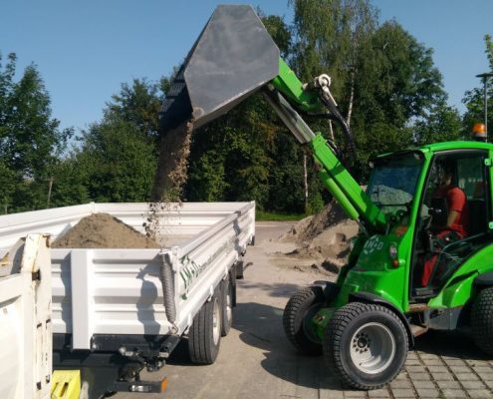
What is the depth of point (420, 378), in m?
4.99
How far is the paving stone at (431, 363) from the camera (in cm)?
541.0
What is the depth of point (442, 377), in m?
5.00
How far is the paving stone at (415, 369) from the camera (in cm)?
521.5
